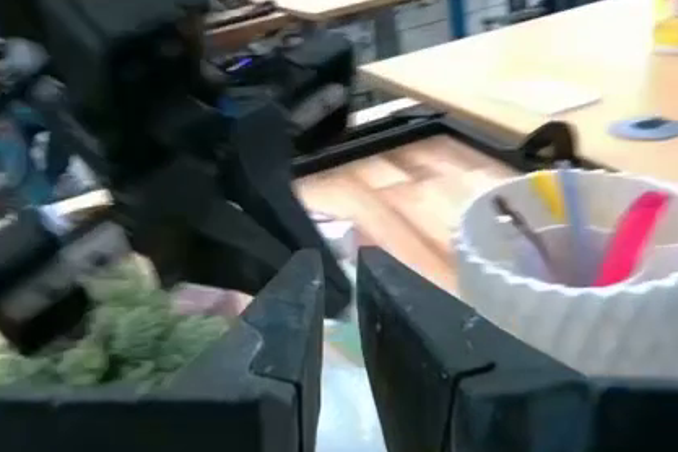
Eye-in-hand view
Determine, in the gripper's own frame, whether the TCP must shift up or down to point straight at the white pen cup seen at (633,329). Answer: down
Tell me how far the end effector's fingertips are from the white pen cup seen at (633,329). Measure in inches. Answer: 6.6
